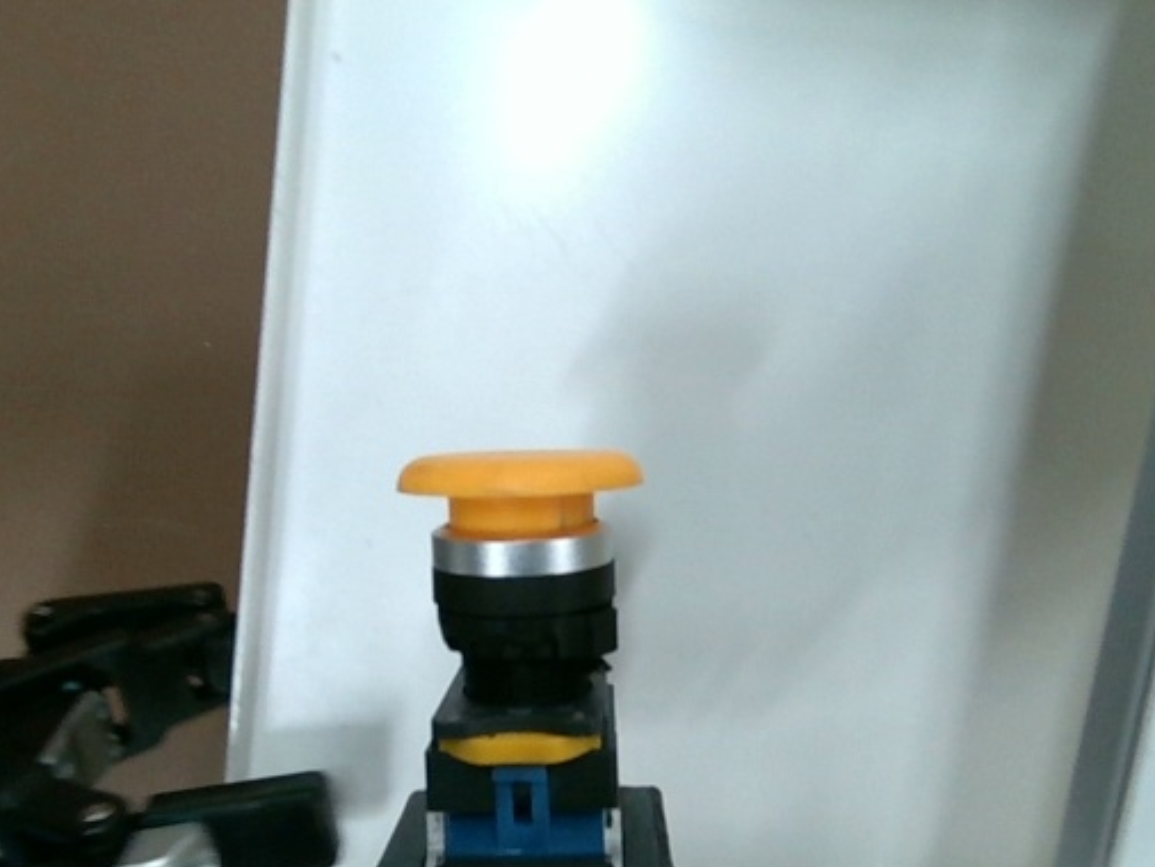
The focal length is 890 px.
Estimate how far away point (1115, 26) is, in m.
0.176
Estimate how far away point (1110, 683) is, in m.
0.142
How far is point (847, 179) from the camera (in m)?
0.183
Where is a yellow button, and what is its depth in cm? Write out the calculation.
Location: (507, 493)
Edges: (518, 451), (520, 536)
Size in the image = √((520 − 518)² + (536 − 451)²) = 85 px
Physical size ≈ 1.2 cm
Distance = focal length × physical size ÷ size in the image = 890 × 1.2 ÷ 85 = 12.6 cm
